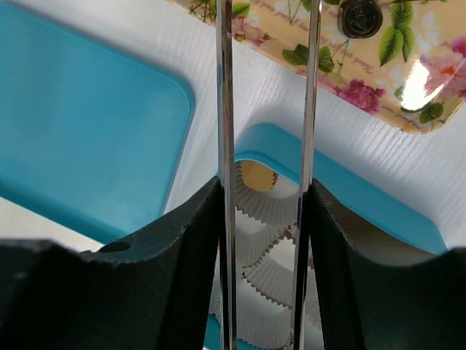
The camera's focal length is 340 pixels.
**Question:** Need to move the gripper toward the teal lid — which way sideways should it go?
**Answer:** Left

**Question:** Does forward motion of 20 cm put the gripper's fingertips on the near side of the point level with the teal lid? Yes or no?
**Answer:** No

